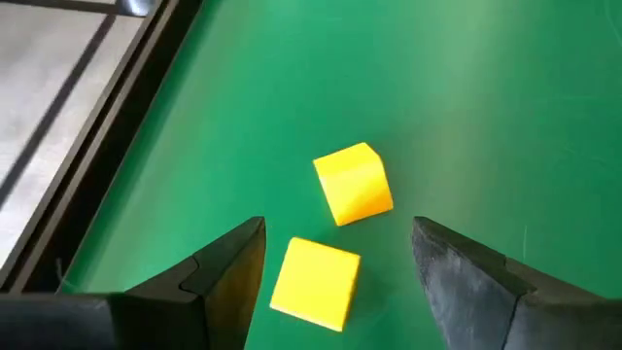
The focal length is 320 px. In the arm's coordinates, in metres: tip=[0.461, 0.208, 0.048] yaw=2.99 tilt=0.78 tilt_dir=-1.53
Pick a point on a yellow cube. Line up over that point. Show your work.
Yellow cube: at (314, 290)
Spot straight below the gripper: (347, 243)
Offset right in the picture ≈ -0.013 m
Offset up in the picture ≈ -0.017 m
Picture right, in the arm's axes = (cos(yaw), sin(yaw)) = (cos(2.99), sin(2.99)) = (-0.989, 0.151)
Picture up, in the arm's axes = (-sin(yaw), cos(yaw)) = (-0.151, -0.989)
Move = offset right × picture right + offset up × picture up = -0.013 × (-0.989, 0.151) + (-0.017) × (-0.151, -0.989) = (0.015, 0.015) m
Goal = tip + move = (0.461, 0.208) + (0.015, 0.015) = (0.476, 0.223) m
Distance to move = √(0.015² + 0.015²) = 0.021 m
Lined up already (within 0.02 m)? 0.021 ≥ 0.02, so no
